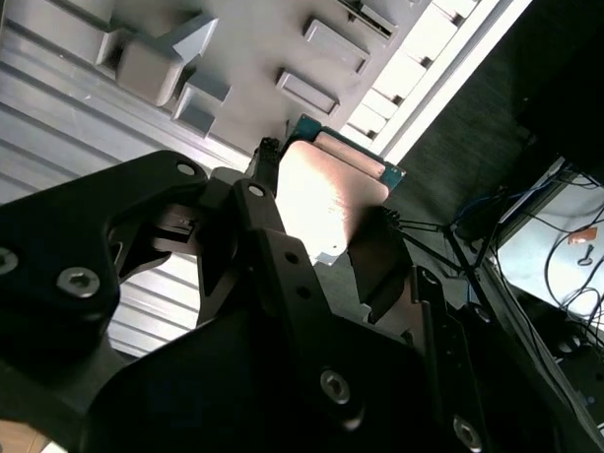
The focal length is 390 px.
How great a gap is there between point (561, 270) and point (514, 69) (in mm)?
747

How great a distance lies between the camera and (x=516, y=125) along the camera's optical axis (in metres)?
1.24

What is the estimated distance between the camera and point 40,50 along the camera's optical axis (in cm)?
33.3

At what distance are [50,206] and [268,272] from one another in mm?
43

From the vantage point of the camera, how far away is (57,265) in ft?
0.21

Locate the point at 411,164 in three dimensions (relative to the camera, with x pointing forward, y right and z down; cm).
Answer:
(132.5, 36.9, -20.9)

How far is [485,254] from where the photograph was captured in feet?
3.73

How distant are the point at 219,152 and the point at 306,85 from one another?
0.372ft

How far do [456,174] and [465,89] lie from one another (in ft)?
0.96

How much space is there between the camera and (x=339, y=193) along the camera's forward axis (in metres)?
0.14

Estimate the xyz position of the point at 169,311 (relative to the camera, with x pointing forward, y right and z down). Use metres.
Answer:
(0.522, -0.177, 0.114)

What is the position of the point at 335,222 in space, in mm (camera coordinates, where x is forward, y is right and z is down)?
(152, 13, -2)

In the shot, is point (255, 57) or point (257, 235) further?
point (255, 57)

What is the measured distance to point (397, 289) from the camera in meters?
0.12

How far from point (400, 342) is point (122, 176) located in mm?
75

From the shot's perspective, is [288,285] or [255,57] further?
[255,57]

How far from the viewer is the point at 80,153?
389mm

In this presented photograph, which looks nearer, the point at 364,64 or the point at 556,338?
the point at 364,64

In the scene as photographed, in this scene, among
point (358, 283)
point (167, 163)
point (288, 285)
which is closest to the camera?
point (288, 285)

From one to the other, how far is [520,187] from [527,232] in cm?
20.7

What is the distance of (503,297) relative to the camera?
109.1 centimetres

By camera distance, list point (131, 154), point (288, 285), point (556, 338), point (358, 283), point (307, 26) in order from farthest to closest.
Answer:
point (556, 338) → point (131, 154) → point (307, 26) → point (358, 283) → point (288, 285)

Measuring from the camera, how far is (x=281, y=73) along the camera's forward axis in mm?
339
